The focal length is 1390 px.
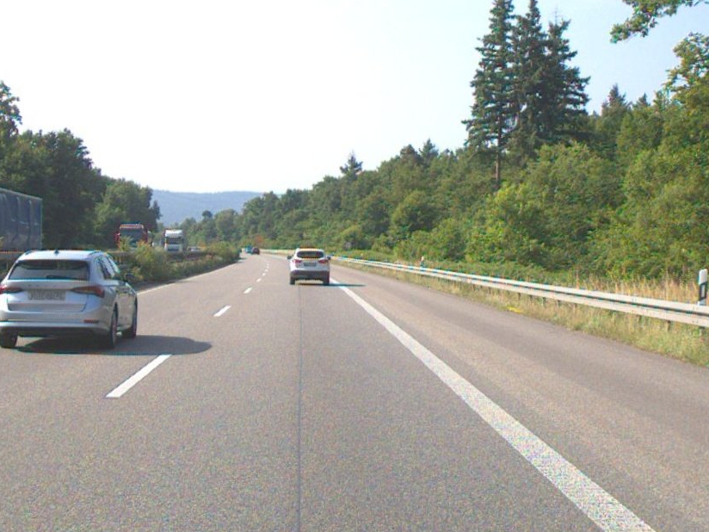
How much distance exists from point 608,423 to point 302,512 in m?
5.31

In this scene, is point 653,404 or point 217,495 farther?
point 653,404

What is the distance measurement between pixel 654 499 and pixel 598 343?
16.1m

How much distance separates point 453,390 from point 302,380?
1.98 metres

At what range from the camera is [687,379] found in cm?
1782

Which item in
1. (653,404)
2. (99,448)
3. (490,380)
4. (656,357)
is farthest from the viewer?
(656,357)

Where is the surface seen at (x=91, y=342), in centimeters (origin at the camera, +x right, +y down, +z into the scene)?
(-365, 101, 1929)

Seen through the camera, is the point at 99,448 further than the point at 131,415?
No

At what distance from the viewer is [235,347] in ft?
74.0

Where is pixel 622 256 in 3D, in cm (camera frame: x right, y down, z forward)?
(1146, -38, 5960)

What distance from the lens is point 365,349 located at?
74.3 ft

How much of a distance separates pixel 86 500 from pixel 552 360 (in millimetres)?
12568

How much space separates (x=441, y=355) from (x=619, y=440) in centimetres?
966

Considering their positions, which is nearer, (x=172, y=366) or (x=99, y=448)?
(x=99, y=448)

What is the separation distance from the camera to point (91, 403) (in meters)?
14.0

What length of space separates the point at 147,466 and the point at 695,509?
154 inches

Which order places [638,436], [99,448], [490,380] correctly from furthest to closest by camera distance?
[490,380] → [638,436] → [99,448]

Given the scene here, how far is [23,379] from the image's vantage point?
16.5 meters

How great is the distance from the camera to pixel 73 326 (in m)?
18.9

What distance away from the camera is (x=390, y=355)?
21.1 m

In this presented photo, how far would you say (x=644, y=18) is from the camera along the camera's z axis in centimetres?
3783

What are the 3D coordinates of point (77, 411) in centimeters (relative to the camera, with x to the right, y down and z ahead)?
(-265, 132, 1334)

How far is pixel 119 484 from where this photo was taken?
30.4 feet
